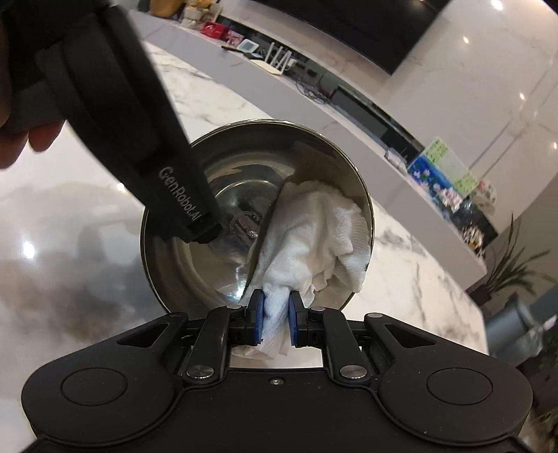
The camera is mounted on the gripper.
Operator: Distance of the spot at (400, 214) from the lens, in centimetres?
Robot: 124.7 centimetres.
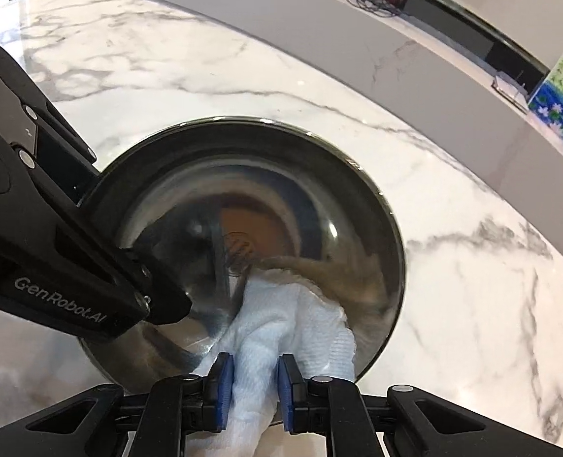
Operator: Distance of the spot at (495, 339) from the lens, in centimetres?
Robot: 19.1 centimetres.
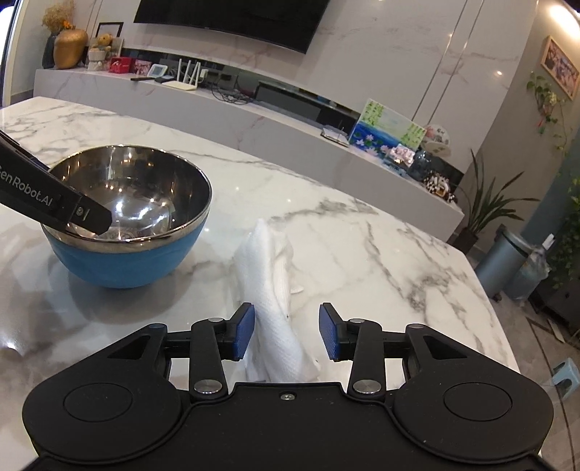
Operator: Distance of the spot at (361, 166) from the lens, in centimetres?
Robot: 125.7 centimetres.
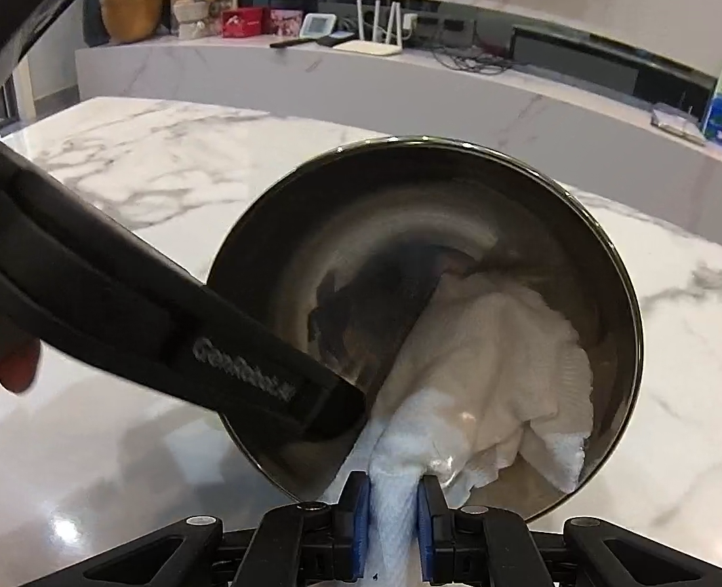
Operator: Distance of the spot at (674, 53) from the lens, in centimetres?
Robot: 110.0 centimetres.
